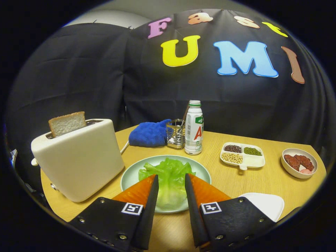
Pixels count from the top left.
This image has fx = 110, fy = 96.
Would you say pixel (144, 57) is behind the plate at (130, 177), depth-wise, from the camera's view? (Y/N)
Y
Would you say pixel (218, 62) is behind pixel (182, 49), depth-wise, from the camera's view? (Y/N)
N
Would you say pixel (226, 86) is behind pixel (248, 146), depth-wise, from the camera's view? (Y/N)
Y
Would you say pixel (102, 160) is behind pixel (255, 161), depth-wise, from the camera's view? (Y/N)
N
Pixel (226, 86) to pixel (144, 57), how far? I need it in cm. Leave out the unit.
73.5
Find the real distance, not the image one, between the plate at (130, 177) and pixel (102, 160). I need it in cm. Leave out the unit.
8.2
